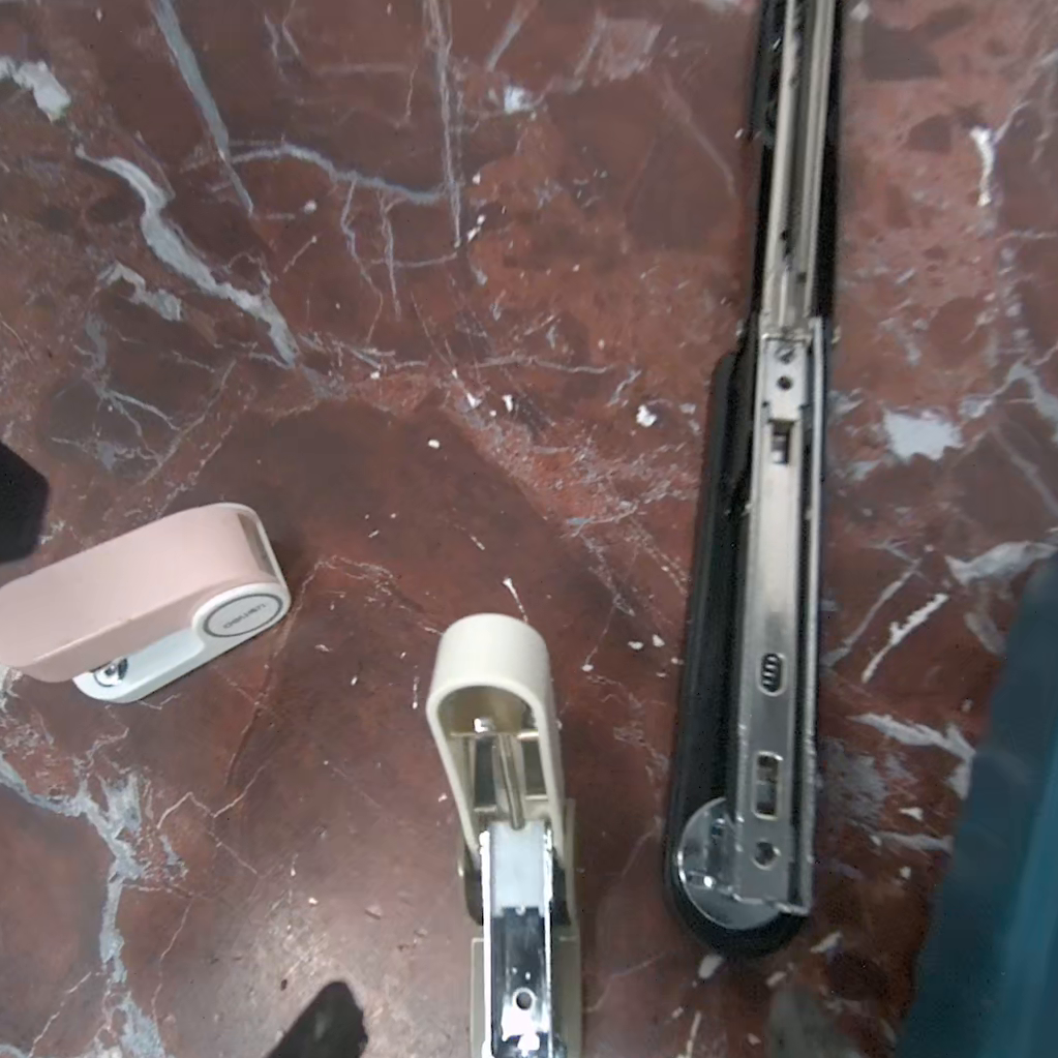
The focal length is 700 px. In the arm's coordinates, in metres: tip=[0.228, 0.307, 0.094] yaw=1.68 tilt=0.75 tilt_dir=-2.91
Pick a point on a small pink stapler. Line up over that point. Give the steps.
Small pink stapler: at (148, 604)
Going straight down, the gripper lands at: (583, 929)
Error right in the image: about -0.106 m
Error up in the image: about 0.073 m
Image right, in the arm's axes = (cos(yaw), sin(yaw)) = (cos(1.68), sin(1.68)) = (-0.109, 0.994)
Image up, in the arm's axes = (-sin(yaw), cos(yaw)) = (-0.994, -0.109)
Move = error right * image right + error up * image up = -0.106 * (-0.109, 0.994) + 0.073 * (-0.994, -0.109) = (-0.061, -0.113) m
Target = tip + move = (0.228, 0.307) + (-0.061, -0.113) = (0.167, 0.194) m
Length of the move = sqrt((-0.061)^2 + (-0.113)^2) = 0.128 m
Lined up already (within 0.02 m)? 0.128 >= 0.02, so no
